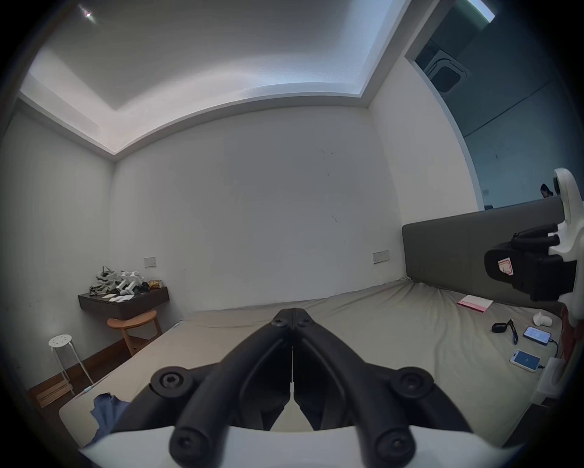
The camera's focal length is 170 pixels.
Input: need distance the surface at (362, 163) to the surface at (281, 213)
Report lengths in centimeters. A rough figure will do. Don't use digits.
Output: Ninety centimetres
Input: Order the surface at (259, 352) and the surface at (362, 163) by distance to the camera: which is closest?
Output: The surface at (259, 352)
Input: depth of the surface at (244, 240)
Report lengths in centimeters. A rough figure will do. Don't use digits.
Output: One hundred thirty-nine centimetres
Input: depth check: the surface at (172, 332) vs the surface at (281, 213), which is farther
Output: The surface at (281, 213)
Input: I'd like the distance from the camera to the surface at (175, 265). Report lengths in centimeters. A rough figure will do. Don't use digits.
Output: One hundred thirty-five centimetres
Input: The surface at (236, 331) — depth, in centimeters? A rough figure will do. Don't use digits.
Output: Ninety-three centimetres
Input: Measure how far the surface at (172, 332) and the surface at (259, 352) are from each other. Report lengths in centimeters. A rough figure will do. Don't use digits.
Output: One hundred thirty-one centimetres
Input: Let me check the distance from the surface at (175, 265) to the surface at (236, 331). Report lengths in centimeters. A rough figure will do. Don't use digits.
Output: Ninety centimetres
